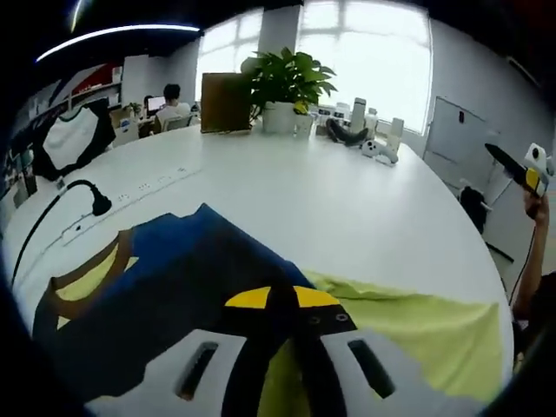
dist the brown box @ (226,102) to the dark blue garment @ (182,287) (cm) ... 71.5
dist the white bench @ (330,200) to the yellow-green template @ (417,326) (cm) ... 19.9
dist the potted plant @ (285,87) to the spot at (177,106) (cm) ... 202.8
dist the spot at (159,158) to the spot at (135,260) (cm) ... 34.4
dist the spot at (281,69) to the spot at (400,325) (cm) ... 75.3
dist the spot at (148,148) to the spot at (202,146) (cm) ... 21.6
